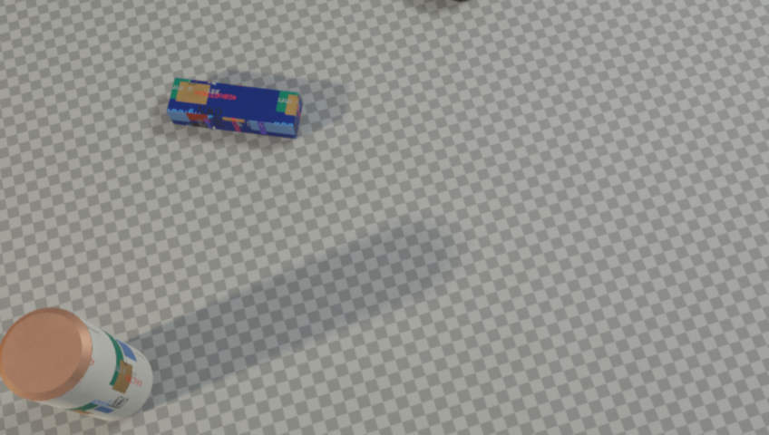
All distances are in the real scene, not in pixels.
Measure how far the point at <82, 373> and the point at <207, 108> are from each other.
24.5 cm.
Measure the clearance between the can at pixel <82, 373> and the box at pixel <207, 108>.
17.9 cm.
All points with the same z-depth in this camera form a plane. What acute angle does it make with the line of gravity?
71 deg.
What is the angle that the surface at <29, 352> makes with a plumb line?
90 deg.
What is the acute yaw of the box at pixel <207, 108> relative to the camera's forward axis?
81 deg.
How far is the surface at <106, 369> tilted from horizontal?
90 deg.
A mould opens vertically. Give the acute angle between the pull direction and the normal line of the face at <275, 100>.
0 deg.
